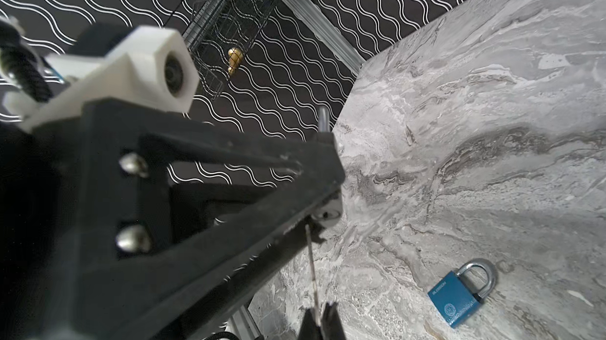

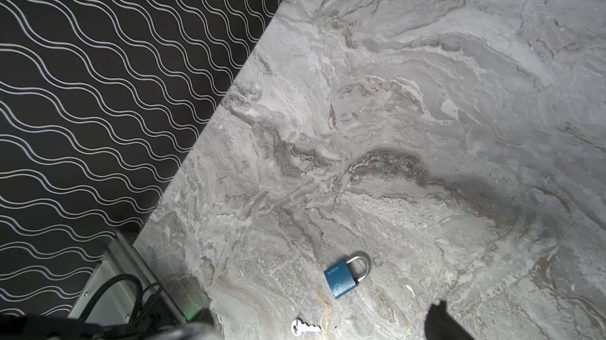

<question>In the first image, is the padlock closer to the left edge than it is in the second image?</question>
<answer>No</answer>
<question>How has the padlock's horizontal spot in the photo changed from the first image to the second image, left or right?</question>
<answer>Left</answer>
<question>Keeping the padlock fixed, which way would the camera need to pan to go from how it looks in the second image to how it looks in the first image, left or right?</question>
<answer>Left</answer>
